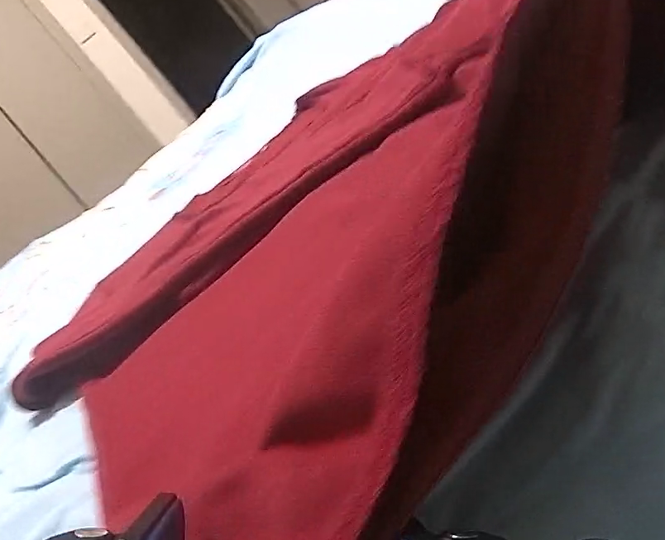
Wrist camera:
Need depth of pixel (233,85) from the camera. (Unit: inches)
Approximately 66.8 in.
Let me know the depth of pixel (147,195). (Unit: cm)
Approximately 101.5 cm.
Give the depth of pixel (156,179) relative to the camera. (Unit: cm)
Approximately 109.8 cm.
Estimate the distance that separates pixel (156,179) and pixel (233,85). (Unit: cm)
Approximately 70.0 cm.
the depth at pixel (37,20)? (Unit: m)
Approximately 2.567 m.
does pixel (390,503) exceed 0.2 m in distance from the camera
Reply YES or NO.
NO.
